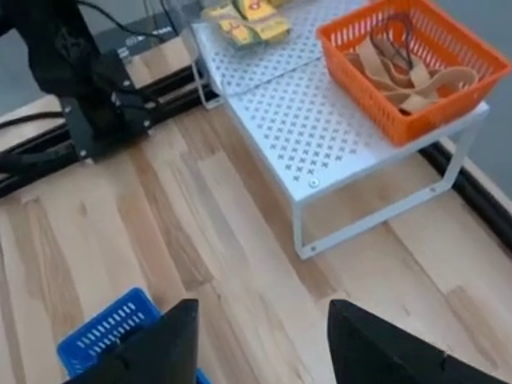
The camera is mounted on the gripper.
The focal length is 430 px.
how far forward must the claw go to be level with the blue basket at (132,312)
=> Approximately 13.6 in.
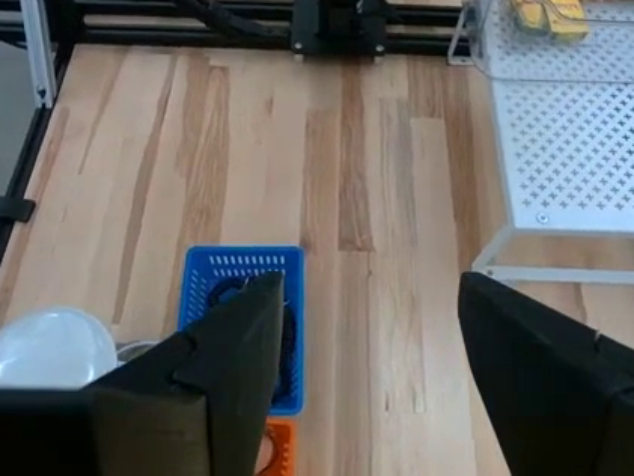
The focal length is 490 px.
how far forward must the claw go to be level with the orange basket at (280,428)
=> Approximately 9.0 in.
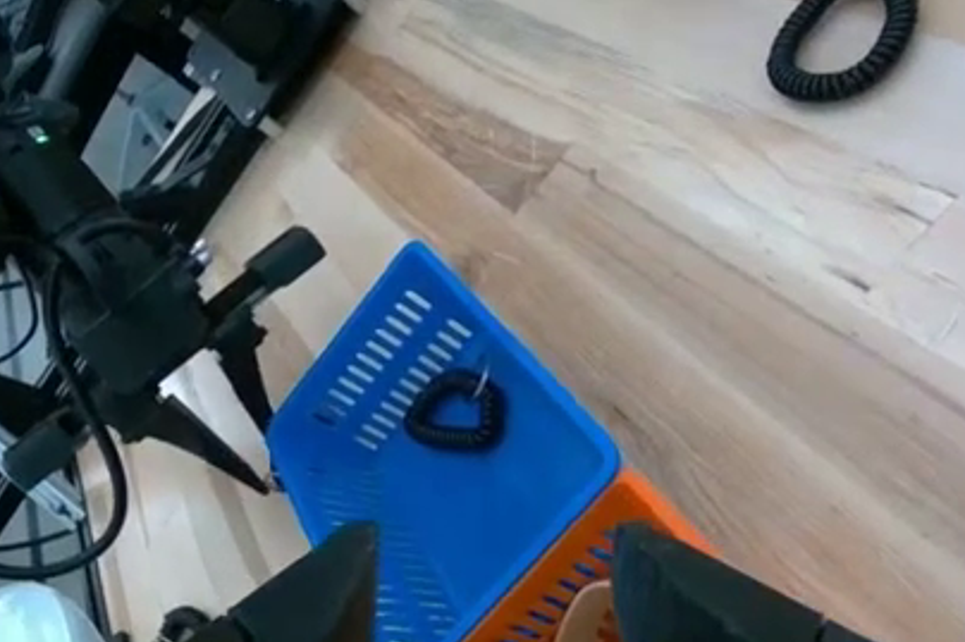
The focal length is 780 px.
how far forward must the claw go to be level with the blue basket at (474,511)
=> Approximately 7.8 in.
